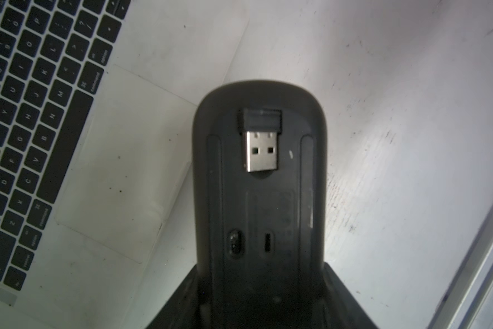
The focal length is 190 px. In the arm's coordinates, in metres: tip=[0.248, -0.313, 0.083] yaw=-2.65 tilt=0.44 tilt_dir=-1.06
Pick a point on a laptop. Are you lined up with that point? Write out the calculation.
Laptop: at (110, 69)
Going straight down, the gripper lands at: (264, 271)
Gap right in the picture ~ -0.126 m
Gap up in the picture ~ 0.123 m
Picture right, in the arm's axes = (cos(yaw), sin(yaw)) = (cos(-2.65), sin(-2.65)) = (-0.882, -0.472)
Picture up, in the arm's axes = (-sin(yaw), cos(yaw)) = (0.472, -0.882)
Move = gap right * picture right + gap up * picture up = -0.126 * (-0.882, -0.472) + 0.123 * (0.472, -0.882) = (0.169, -0.049) m
Target = tip + move = (0.248, -0.313) + (0.169, -0.049) = (0.417, -0.362) m
Length of the move = sqrt(0.169**2 + (-0.049)**2) = 0.176 m
Lined up (within 0.02 m)? 0.176 >= 0.02, so no
